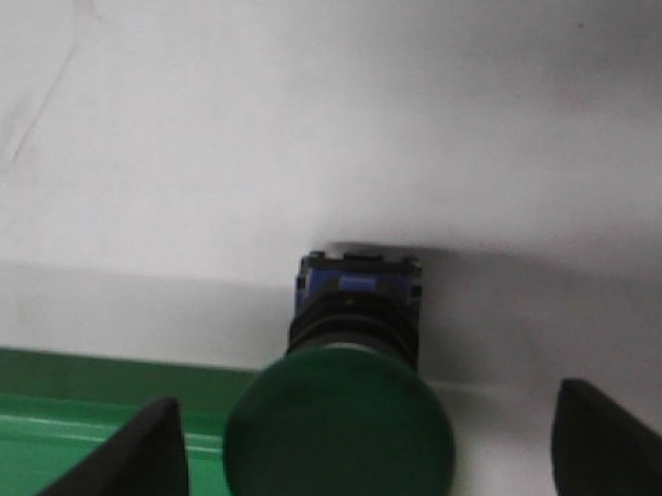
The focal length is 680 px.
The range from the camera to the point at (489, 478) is 0.195 m.
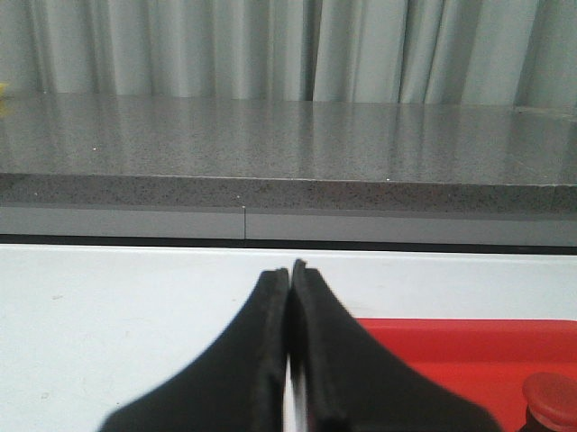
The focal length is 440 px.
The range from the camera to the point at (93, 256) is 0.546 m.
